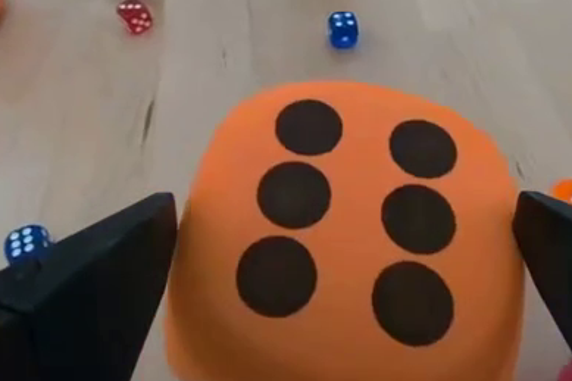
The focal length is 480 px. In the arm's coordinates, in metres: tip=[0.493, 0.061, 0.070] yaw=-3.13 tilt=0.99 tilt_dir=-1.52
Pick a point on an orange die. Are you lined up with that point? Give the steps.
Orange die: pixel (344, 237)
Going straight down, the gripper lands at: (352, 214)
Offset right in the image ≈ -0.002 m
Offset up in the image ≈ -0.008 m
Image right, in the arm's axes = (cos(yaw), sin(yaw)) = (cos(-3.13), sin(-3.13)) = (-1.000, -0.012)
Image up, in the arm's axes = (-sin(yaw), cos(yaw)) = (0.012, -1.000)
Move = offset right × image right + offset up × image up = -0.002 × (-1.000, -0.012) + (-0.008) × (0.012, -1.000) = (0.002, 0.008) m
New position = tip + move = (0.493, 0.061) + (0.002, 0.008) = (0.495, 0.069) m
Length of the move = √(0.002² + 0.008²) = 0.008 m
Lined up (within 0.02 m)? 0.008 < 0.02, so yes
